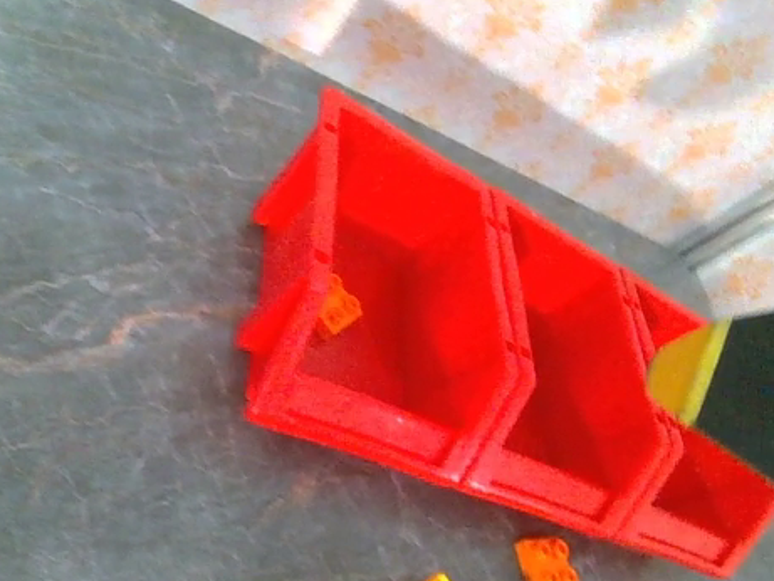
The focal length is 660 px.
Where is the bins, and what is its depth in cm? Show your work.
Location: (405, 267)
Edge pixels: (264, 237), (755, 541)
Size in pixels = sqrt((755 - 264)^2 + (541 - 237)^2) = 577 px
Actual size: about 36.9 cm
Distance = focal length * actual size / size in pixels = 660 * 36.9 / 577 = 42.2 cm
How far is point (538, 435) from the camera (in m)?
0.438
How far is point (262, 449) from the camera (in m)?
0.319
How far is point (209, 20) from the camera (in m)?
0.460
